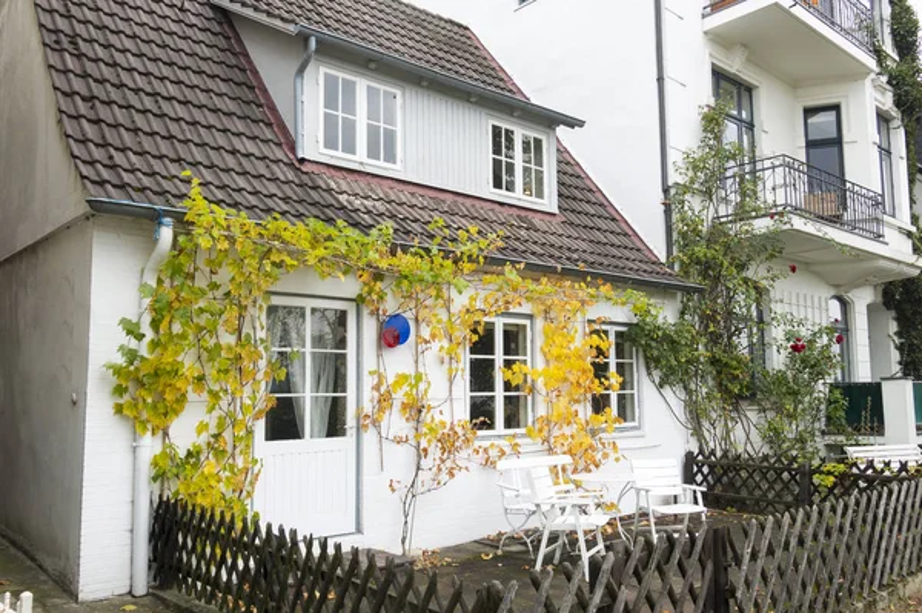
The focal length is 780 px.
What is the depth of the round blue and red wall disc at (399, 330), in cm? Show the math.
Endpoints: (396, 313), (396, 345)
Actual size ≈ 33.5 cm
Size in the image = 345 - 313 = 32 px
Depth = focal length · actual size / size in the image = 780 · 33.5 / 32 = 816.6 cm
